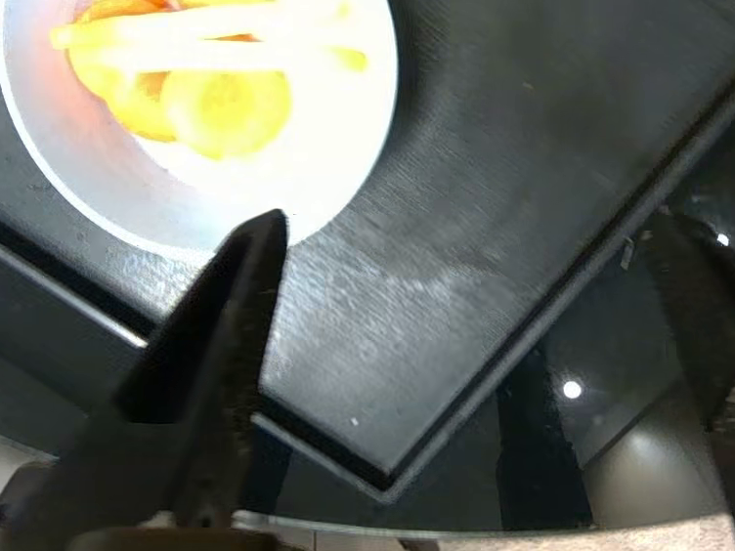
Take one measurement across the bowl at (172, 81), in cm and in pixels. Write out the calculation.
Actual size ≈ 12.7 cm
Edges: (0, 81), (396, 81)
Apparent size = 396 - 0 = 396 px
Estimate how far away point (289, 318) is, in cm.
26.5
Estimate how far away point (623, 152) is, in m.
0.24
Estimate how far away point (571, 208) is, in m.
0.25
